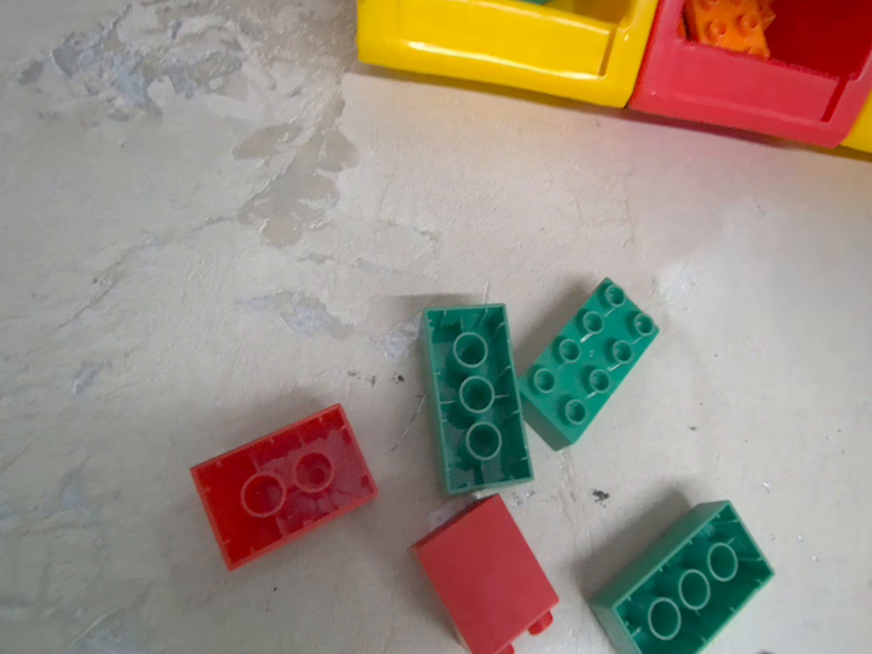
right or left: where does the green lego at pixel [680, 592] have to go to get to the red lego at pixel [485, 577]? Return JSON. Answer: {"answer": "left"}
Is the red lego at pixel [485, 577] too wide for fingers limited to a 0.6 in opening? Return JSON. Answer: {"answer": true}
